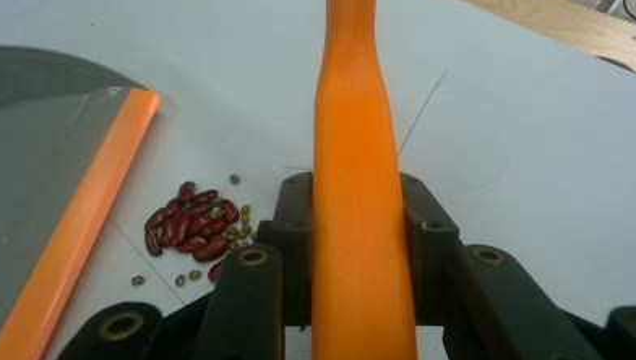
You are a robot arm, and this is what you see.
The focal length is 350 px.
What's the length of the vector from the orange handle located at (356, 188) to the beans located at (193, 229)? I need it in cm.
11.2 cm
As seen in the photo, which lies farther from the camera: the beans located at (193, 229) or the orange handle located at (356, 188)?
The beans
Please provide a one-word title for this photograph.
Gripping
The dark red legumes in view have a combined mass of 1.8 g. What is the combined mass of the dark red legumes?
1.8 g
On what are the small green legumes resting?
On a white surface
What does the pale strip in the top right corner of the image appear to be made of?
Wood
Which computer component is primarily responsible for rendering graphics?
The graphics processing unit (GPU)
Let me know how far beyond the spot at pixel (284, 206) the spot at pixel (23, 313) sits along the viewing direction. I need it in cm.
5.8 cm
